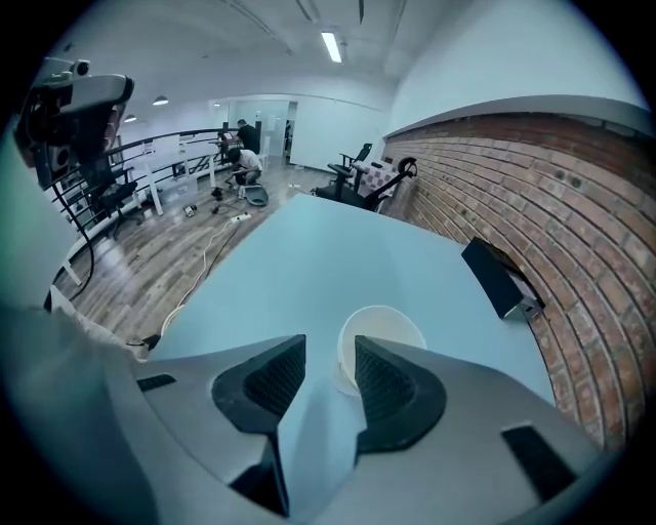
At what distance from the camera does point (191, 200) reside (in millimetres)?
1762

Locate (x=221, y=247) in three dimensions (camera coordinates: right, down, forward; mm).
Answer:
(-999, -121, 1248)

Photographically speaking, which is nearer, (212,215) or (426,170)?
(426,170)

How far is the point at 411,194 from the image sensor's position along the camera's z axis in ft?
4.61

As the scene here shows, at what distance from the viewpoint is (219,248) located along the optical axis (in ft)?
4.05

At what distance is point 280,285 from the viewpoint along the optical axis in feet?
0.70

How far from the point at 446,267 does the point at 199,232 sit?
77.72 inches

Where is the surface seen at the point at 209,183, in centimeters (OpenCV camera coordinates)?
(-231.3, -149.2, 232.4)

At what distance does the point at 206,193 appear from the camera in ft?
6.54

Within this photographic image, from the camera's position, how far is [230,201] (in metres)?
1.91

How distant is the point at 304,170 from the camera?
4089 mm

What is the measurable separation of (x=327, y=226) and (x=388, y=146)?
3851 mm

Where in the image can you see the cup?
(385,324)

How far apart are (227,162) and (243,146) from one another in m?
0.93

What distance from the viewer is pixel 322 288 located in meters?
0.23

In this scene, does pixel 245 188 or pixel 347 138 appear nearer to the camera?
pixel 245 188

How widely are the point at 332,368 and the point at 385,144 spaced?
4675 mm

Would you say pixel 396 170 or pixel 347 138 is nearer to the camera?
pixel 396 170
